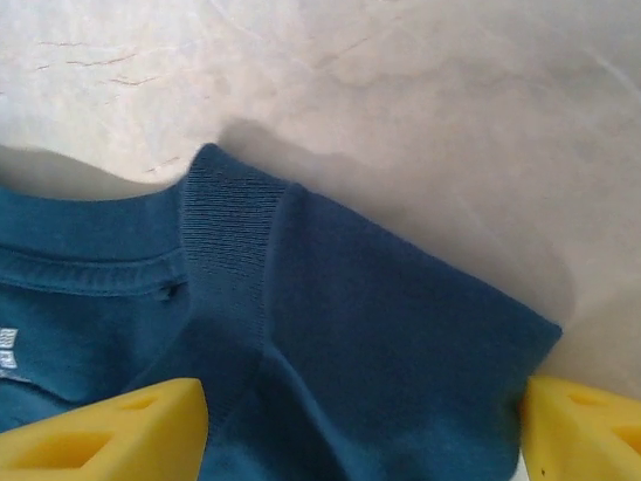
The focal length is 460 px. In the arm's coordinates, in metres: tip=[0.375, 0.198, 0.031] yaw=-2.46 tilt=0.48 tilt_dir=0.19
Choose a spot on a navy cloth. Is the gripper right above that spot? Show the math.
Navy cloth: at (362, 368)
Going straight down, the gripper lands at: (367, 391)
Error right in the picture ≈ -0.002 m
Error up in the picture ≈ 0.004 m
Picture right, in the arm's axes = (cos(yaw), sin(yaw)) = (cos(-2.46), sin(-2.46)) = (-0.777, -0.630)
Picture up, in the arm's axes = (-sin(yaw), cos(yaw)) = (0.630, -0.777)
Move = error right × picture right + error up × picture up = -0.002 × (-0.777, -0.630) + 0.004 × (0.630, -0.777) = (0.004, -0.002) m
Target = tip + move = (0.375, 0.198) + (0.004, -0.002) = (0.379, 0.196) m
Distance to move = √(0.004² + (-0.002)²) = 0.004 m
Lined up (within 0.02 m)? 0.004 < 0.02, so yes
